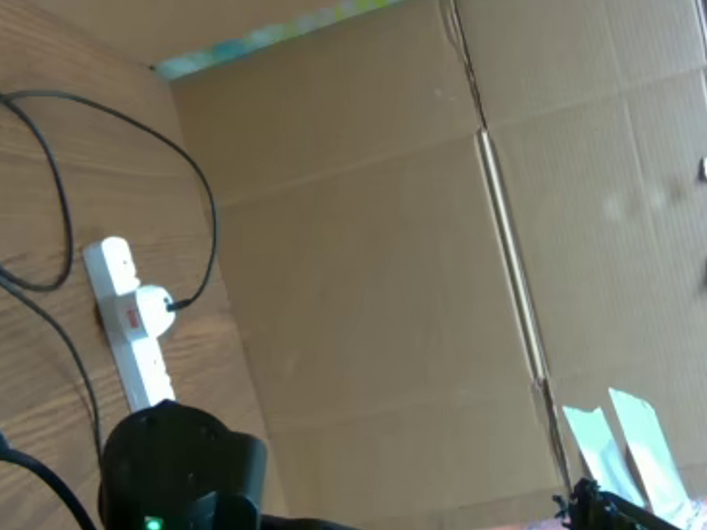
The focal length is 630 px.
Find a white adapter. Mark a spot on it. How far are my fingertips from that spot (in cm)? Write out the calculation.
Where the fingertips would meet: at (268, 516), depth ≈ 9.5 cm
White adapter: at (133, 305), depth ≈ 59.7 cm
Ahead = object depth - fingertip depth = 59.7 - 9.5 = 50.2 cm
Right of the fingertips ≈ -13.4 cm
Down from the fingertips ≈ -2.3 cm
Straight-line distance = √(ahead² + right² + down²) = √(50.2² + (-13.4)² + (-2.3)²) = 52.0 cm
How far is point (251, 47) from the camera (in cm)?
97.6
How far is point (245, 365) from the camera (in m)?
1.01
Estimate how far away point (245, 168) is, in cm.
99.8
